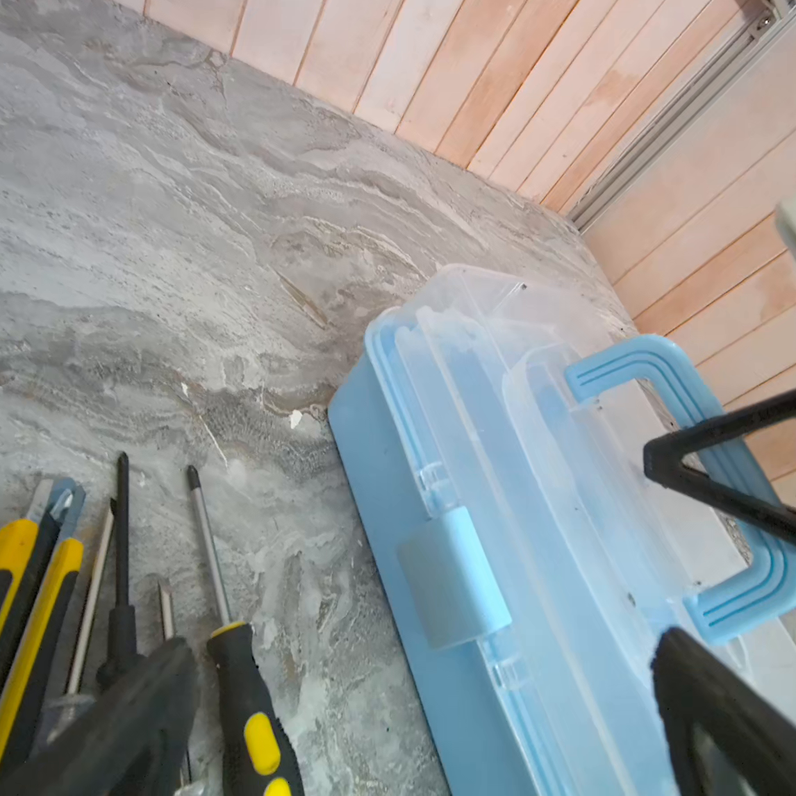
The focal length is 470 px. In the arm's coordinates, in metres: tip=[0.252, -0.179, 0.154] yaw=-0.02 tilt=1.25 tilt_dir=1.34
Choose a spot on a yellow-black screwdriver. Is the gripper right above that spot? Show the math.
Yellow-black screwdriver: at (251, 699)
Going straight down, the gripper lands at: (229, 744)
Offset right in the picture ≈ 0.005 m
Offset up in the picture ≈ 0.015 m
Picture right, in the arm's axes = (cos(yaw), sin(yaw)) = (cos(-0.02), sin(-0.02)) = (1.000, -0.020)
Picture up, in the arm's axes = (-sin(yaw), cos(yaw)) = (0.020, 1.000)
Move = offset right × picture right + offset up × picture up = 0.005 × (1.000, -0.020) + 0.015 × (0.020, 1.000) = (0.005, 0.015) m
Target = tip + move = (0.252, -0.179) + (0.005, 0.015) = (0.257, -0.164) m
Length of the move = √(0.005² + 0.015²) = 0.016 m
Lined up (within 0.02 m)? 0.016 < 0.02, so yes
